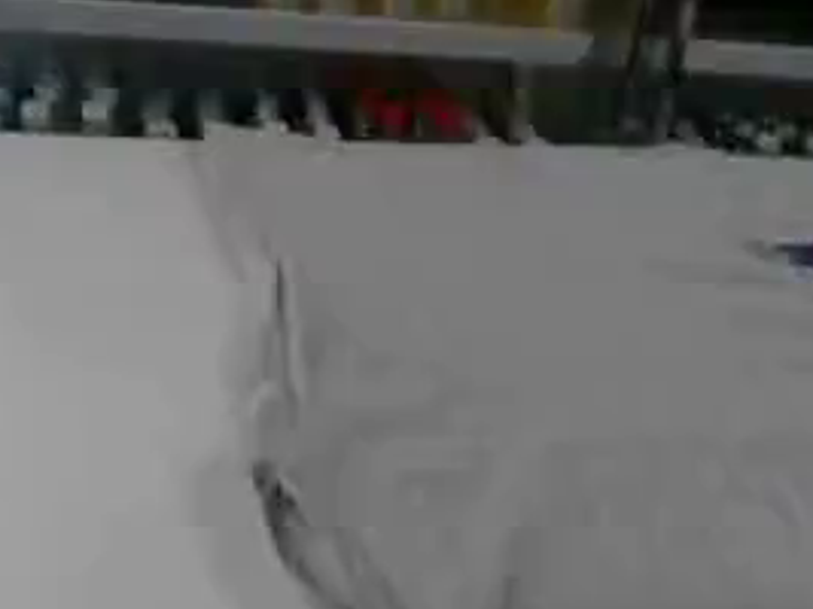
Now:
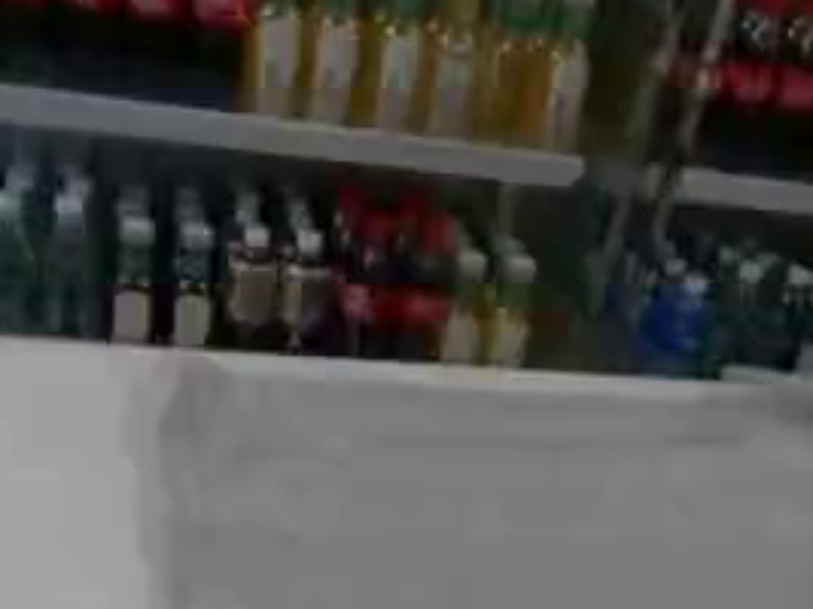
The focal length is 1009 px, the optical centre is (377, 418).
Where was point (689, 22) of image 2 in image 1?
out of view
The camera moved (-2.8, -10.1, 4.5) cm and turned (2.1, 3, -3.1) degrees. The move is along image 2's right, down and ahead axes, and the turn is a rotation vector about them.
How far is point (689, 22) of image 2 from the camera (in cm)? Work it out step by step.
Match in image 1: out of view, so can't triangulate
Depth: about 109.8 cm
